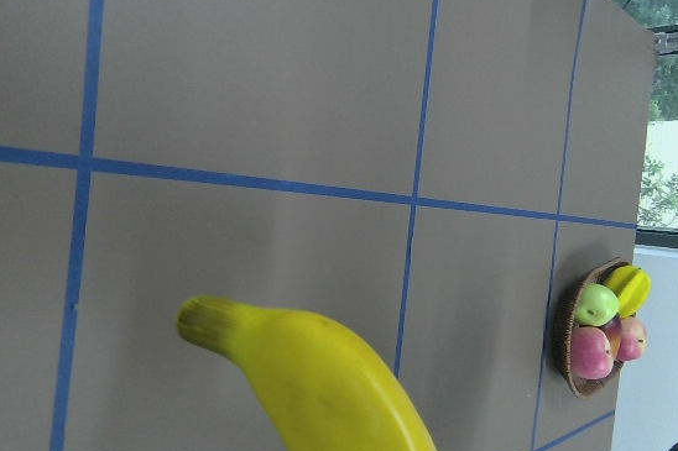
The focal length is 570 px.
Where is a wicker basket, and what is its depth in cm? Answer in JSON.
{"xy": [583, 388], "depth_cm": 98.8}
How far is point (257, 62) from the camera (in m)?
0.502
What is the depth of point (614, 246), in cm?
112.7
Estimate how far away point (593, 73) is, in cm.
99.3
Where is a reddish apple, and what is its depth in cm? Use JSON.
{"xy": [590, 349], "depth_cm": 91.4}
